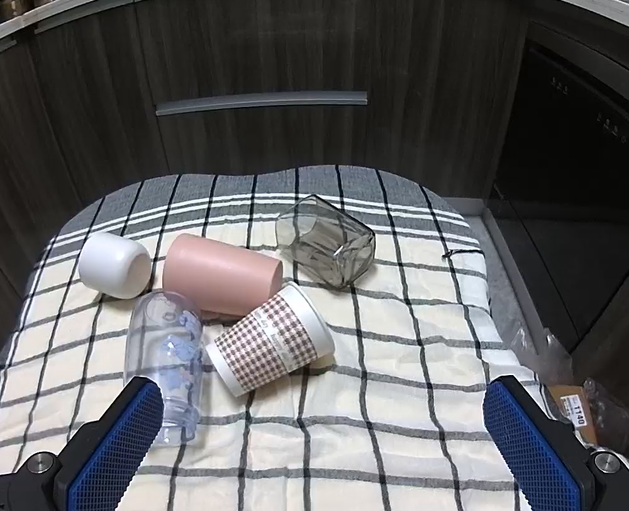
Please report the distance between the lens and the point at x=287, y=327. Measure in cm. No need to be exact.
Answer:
I'd say 30 cm.
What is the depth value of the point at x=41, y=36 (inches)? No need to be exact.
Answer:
Maybe 30 in.
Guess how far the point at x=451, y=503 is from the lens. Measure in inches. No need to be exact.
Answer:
I'd say 10 in.
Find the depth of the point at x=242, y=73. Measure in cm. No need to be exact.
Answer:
Approximately 92 cm.
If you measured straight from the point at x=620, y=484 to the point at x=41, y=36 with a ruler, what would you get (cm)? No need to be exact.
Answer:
About 130 cm apart.
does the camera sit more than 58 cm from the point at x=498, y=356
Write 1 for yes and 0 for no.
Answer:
0
